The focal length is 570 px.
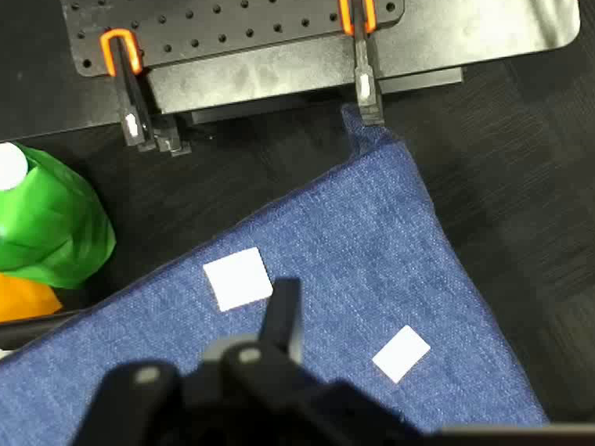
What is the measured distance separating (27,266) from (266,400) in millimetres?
1339

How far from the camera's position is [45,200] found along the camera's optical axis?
1.211 metres

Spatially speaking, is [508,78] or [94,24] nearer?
[94,24]

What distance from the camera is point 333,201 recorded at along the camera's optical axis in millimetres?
642

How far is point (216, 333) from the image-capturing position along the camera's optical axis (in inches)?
26.31

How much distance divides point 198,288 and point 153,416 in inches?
22.63

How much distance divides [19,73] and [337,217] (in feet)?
1.269

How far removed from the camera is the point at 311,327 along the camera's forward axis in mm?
657

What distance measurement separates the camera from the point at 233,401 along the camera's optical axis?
111 mm

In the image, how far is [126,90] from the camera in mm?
627

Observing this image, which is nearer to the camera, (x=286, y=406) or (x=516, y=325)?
(x=286, y=406)

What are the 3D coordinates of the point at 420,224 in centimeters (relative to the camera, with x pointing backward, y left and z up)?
(-63.6, -13.9, -0.2)

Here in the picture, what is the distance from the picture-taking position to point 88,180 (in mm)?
1506

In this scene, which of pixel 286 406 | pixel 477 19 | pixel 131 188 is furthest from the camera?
pixel 131 188

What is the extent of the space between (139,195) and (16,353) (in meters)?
0.823

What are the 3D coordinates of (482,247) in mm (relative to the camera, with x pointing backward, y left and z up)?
(-1387, -459, -61)

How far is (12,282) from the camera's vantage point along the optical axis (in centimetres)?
144.5

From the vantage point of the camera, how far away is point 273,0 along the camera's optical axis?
62.3 cm

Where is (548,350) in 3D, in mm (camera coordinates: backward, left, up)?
(-1394, -633, -323)

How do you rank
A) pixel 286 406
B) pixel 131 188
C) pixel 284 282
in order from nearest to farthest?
pixel 286 406 < pixel 284 282 < pixel 131 188

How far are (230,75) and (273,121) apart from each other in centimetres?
81.1

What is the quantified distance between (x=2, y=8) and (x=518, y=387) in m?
0.720
